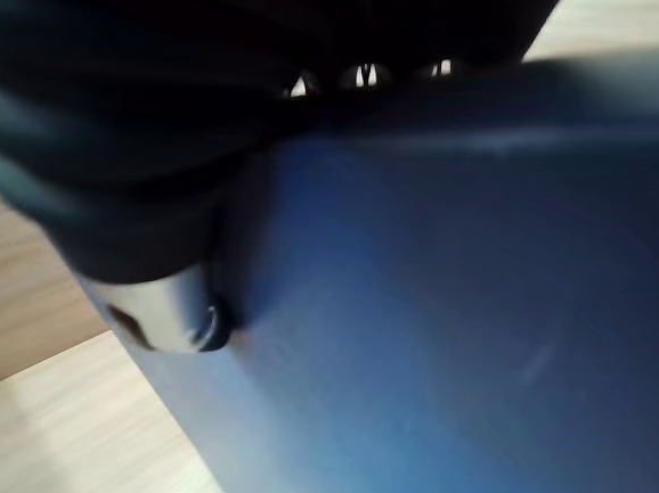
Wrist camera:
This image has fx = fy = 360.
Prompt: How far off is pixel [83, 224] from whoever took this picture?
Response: 0.063 m

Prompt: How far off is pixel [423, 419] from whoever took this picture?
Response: 0.071 m

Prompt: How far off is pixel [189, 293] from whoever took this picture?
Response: 0.089 m

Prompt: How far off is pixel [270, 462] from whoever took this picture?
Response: 0.131 m

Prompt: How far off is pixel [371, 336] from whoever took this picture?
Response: 0.071 m

